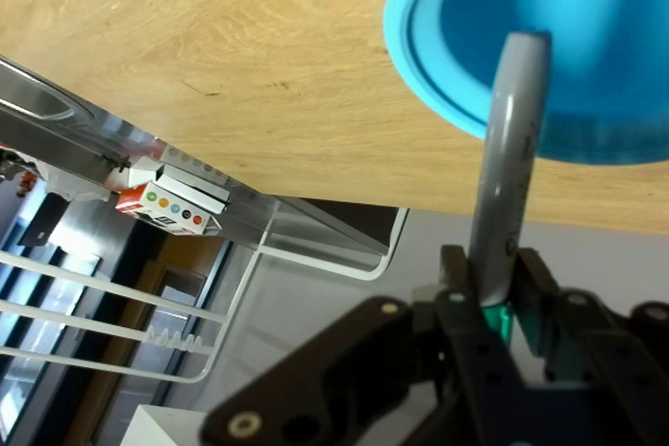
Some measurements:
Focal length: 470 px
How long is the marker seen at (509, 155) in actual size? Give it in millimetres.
82 millimetres
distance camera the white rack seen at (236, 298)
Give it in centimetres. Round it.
144 centimetres
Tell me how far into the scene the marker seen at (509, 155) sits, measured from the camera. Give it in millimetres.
132 millimetres
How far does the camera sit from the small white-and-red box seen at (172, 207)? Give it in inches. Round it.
44 inches
